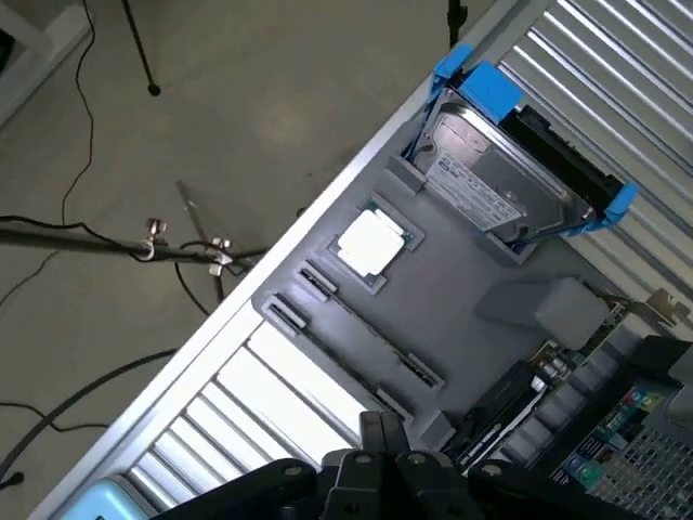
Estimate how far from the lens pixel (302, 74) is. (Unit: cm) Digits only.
124.6
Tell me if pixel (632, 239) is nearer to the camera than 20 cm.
No
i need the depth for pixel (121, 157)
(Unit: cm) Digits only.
123.7
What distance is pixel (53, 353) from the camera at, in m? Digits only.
1.209
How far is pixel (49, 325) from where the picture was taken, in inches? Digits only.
47.8
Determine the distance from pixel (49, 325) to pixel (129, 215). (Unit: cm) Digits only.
39.3
